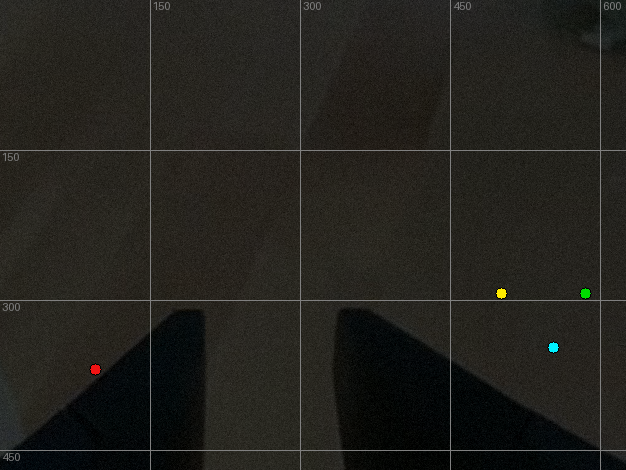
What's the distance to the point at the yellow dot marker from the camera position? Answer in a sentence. That's 0.309 m.
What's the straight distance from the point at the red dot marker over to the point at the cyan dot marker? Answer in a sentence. They're about 0.159 m apart.
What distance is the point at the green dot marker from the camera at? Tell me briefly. Maybe 0.314 m.
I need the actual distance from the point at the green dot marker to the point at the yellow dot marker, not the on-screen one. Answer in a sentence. That's roughly 0.031 m.
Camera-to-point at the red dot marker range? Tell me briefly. 0.266 m from the camera.
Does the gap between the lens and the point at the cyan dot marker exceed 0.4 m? No.
